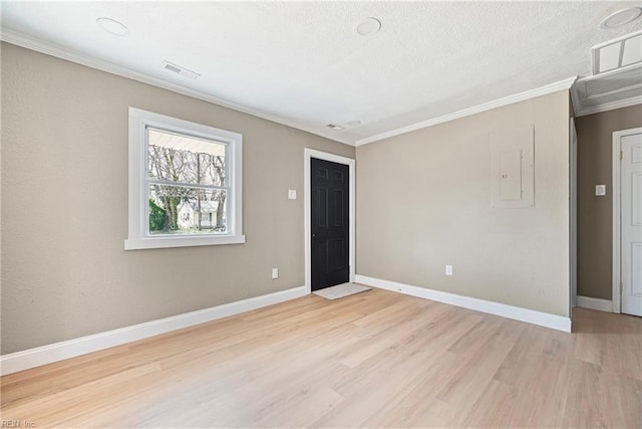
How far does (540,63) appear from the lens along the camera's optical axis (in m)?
2.34

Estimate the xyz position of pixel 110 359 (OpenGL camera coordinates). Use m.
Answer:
(-1.73, -1.19, -2.14)

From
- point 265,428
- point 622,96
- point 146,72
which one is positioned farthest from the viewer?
point 622,96

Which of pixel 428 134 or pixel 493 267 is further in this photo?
pixel 428 134

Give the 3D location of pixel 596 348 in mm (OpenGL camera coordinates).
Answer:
(2427, -1176, -2293)

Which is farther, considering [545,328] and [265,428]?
[545,328]

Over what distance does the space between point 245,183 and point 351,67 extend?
1792 millimetres

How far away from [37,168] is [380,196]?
3.98 metres

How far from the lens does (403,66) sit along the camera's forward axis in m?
2.38

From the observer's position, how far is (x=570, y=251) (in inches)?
105

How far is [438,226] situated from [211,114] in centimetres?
328

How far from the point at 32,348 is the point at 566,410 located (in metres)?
3.74

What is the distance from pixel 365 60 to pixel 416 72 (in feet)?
1.83

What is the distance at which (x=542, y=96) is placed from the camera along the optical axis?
2.81 metres

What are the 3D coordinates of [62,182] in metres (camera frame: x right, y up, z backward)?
(-2.13, 0.26, -2.14)

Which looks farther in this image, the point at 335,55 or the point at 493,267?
the point at 493,267

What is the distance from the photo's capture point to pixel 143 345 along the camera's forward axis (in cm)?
237

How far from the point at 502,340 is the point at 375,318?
1.21m

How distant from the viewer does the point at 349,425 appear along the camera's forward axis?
146 cm

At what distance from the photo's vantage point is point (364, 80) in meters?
2.63

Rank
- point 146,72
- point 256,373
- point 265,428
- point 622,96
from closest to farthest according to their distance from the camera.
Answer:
point 265,428 → point 256,373 → point 146,72 → point 622,96

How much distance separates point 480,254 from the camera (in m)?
3.25

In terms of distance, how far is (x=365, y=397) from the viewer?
1.69m
